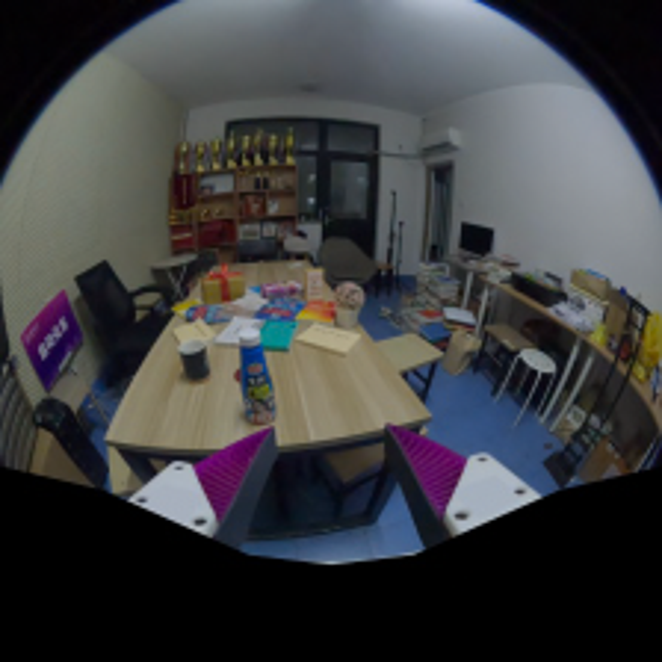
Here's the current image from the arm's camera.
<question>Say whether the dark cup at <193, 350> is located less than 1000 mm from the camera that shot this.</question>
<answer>yes</answer>
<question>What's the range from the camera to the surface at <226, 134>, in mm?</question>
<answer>2661</answer>
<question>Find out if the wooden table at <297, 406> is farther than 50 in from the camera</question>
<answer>no</answer>
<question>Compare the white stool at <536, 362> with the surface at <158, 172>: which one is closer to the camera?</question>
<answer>white stool at <536, 362></answer>
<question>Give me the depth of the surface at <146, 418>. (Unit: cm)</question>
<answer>47.4</answer>
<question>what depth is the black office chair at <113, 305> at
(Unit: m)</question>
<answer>1.330</answer>
